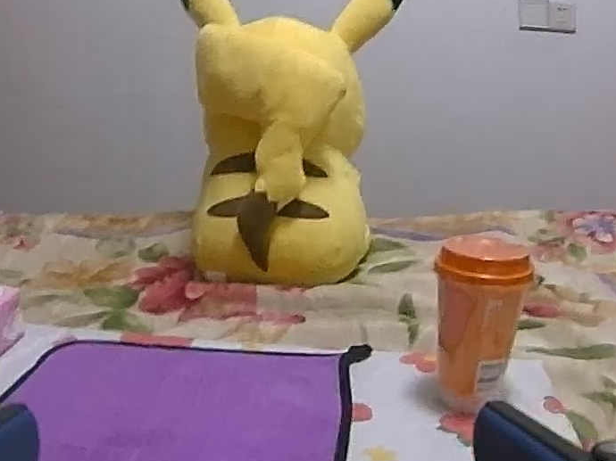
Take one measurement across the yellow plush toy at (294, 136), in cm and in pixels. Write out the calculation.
True span ≈ 36.0 cm
Endpoints: (293, 19), (296, 285)
Span in the image = √((296 - 293)² + (285 - 19)²) = 266 px
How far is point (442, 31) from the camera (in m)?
1.72
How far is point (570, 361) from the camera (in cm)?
62.8
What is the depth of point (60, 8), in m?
1.84
